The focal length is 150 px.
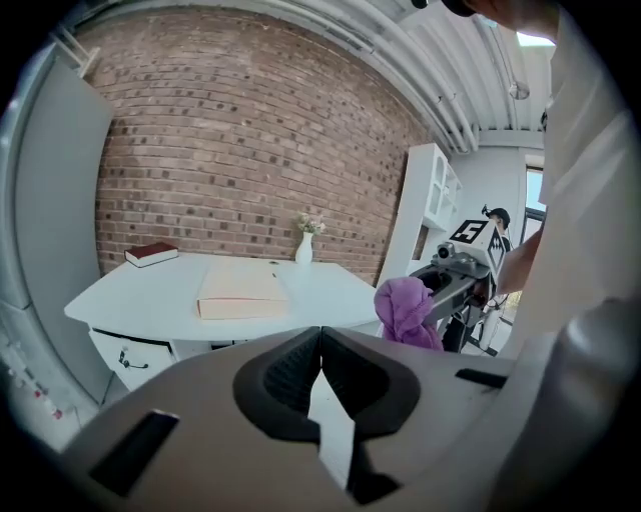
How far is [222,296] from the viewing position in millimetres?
341

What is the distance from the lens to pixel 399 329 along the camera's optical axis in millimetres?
150

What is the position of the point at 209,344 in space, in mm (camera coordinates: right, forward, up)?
(-269, 285, -219)

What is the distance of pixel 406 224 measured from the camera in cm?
125.3

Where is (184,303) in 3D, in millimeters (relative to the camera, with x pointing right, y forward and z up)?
(-407, 349, -148)

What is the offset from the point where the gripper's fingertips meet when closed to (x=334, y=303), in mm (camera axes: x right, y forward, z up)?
(41, 476, -145)

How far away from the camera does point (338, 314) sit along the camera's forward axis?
0.516 m

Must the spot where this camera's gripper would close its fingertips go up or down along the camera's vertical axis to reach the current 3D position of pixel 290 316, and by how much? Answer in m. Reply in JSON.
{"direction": "down", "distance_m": 0.142}

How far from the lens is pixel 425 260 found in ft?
5.707

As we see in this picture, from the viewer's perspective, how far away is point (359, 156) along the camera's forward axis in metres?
1.037

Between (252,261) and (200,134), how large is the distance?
0.774m

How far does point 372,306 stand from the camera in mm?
622

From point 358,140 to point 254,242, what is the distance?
1.065m

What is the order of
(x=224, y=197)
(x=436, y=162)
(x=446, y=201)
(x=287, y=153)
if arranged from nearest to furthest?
(x=224, y=197)
(x=287, y=153)
(x=436, y=162)
(x=446, y=201)

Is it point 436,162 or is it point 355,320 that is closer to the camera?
point 355,320

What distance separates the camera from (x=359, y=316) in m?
0.529

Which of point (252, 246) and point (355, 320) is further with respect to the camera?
point (252, 246)

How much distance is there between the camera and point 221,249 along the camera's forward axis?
0.787 m

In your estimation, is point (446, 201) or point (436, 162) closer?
point (436, 162)

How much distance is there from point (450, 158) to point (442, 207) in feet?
4.569

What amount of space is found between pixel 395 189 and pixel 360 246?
677mm

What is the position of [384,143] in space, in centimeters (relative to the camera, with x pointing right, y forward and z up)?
(55.1, 111.0, 97.9)

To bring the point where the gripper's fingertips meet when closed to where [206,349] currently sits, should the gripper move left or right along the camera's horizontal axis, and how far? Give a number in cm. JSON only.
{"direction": "left", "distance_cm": 29.5}

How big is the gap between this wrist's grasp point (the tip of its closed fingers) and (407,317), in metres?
0.094

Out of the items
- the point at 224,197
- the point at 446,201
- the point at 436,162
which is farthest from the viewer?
the point at 446,201

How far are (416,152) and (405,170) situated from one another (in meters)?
0.218

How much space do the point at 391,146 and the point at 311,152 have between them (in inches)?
32.73
